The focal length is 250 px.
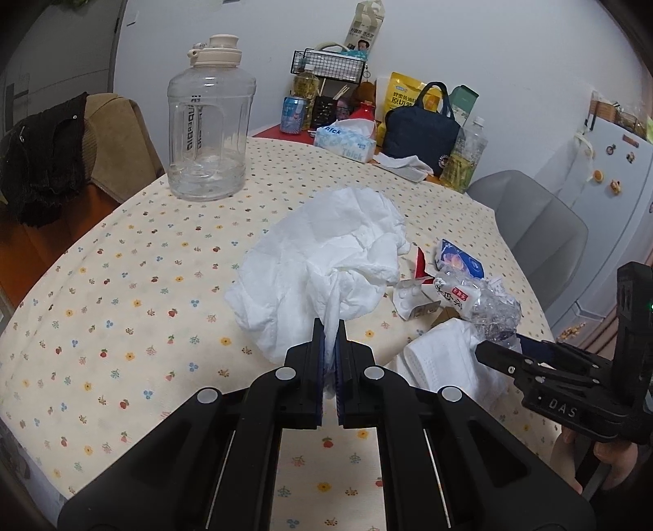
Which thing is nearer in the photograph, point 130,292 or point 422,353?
point 422,353

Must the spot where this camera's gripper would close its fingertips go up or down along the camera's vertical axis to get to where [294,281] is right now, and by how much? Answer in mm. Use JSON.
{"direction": "up", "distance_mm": 25}

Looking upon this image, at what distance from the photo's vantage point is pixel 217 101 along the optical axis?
23.3 centimetres

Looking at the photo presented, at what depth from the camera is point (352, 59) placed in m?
0.660

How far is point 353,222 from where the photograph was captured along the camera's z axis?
0.448 feet

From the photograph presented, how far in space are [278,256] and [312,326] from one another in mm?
41

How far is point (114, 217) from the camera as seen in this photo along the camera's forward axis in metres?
0.235

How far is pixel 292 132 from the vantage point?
66.1 centimetres

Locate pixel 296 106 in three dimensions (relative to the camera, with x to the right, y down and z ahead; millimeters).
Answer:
(-84, -437, 608)

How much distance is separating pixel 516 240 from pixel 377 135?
0.587 m

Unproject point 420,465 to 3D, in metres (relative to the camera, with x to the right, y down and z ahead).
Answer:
(0.021, 0.045, 0.039)

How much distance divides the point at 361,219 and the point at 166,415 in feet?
0.582

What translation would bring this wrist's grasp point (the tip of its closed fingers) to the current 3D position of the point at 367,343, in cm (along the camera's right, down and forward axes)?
(3.5, 3.4, 7.2)

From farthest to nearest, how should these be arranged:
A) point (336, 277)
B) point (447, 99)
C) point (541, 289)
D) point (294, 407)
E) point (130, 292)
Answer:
point (447, 99)
point (541, 289)
point (130, 292)
point (336, 277)
point (294, 407)

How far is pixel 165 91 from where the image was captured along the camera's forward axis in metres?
0.860

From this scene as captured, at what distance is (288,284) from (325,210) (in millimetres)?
47

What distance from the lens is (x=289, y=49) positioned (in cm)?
74.6

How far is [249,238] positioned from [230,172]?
0.393 feet

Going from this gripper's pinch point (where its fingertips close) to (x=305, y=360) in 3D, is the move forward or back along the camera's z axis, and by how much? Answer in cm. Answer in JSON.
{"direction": "back", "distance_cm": 4.4}

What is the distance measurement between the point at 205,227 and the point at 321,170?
0.279 metres

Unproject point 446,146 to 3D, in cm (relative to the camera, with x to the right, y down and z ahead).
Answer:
(34.8, -33.4, 61.4)

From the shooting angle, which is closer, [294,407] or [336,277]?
[294,407]

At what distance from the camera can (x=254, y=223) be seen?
29.1 centimetres

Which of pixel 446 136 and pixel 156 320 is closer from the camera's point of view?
pixel 156 320

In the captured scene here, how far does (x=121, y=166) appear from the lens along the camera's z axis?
345 millimetres

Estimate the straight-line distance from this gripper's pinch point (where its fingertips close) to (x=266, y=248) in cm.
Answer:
5.3

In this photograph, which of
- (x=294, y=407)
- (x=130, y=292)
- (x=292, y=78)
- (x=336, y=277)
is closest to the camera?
(x=294, y=407)
